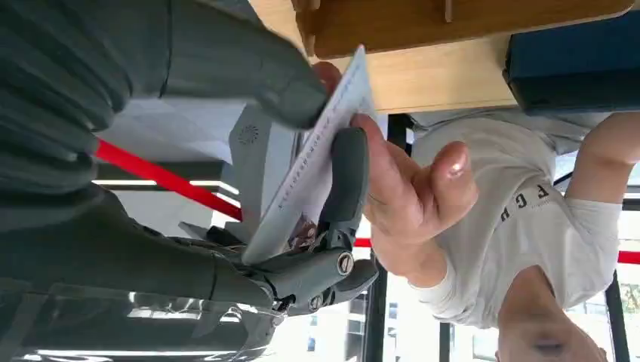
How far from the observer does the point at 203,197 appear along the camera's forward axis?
1.01 meters

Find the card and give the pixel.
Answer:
(317, 162)
